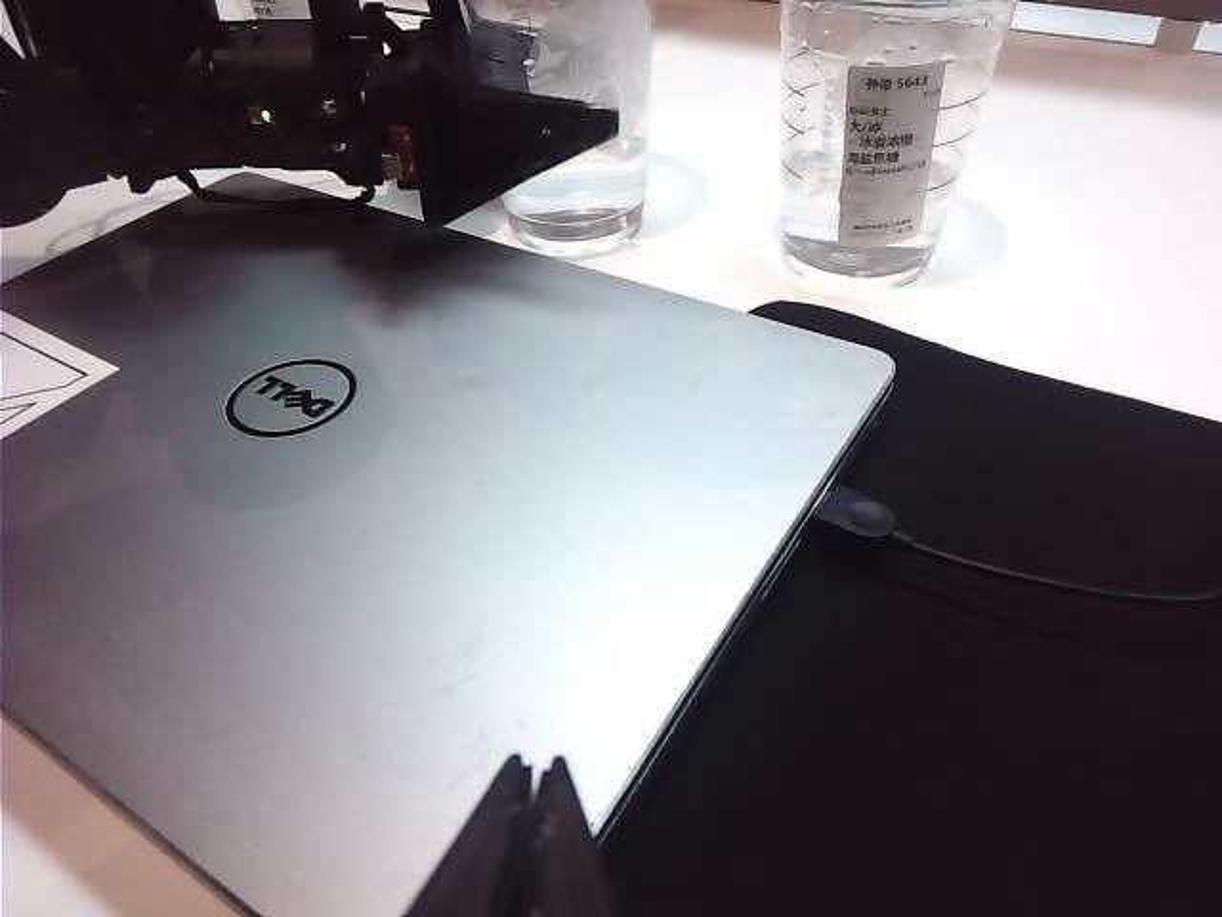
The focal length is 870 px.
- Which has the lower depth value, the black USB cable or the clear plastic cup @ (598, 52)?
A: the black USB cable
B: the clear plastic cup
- A
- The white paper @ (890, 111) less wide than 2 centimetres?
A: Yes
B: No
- B
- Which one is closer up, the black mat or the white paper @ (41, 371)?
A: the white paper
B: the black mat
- B
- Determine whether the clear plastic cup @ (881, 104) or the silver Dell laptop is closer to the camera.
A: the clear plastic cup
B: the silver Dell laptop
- B
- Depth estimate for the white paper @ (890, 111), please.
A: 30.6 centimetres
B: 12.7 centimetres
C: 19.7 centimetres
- A
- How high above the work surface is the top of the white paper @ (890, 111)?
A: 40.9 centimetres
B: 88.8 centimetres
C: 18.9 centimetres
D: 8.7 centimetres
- D
